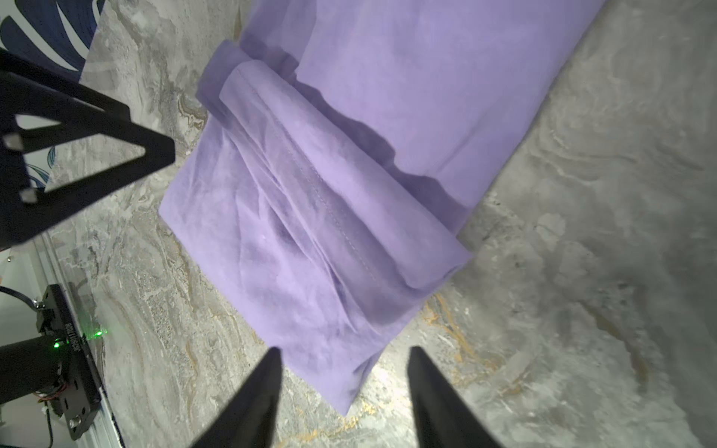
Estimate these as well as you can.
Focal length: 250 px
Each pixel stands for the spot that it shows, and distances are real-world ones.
Q1. Next, the distance between the spot at pixel (68, 338) and the spot at pixel (165, 351).
A1. Around 20.5cm

Q2. Is the spot at pixel (548, 104) located more distant from the camera compared to the spot at pixel (68, 338)?
A2. No

Q3. In this picture, how far from the camera is the spot at pixel (247, 98)?
A3. Around 16.8cm

